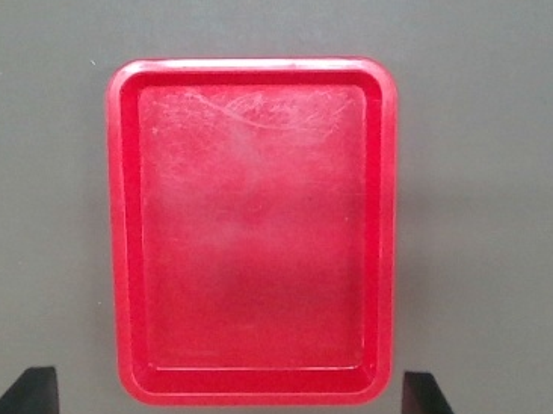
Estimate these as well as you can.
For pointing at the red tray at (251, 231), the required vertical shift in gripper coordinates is down.
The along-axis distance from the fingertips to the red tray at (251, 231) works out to 411 millimeters.
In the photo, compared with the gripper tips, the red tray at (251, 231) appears higher.
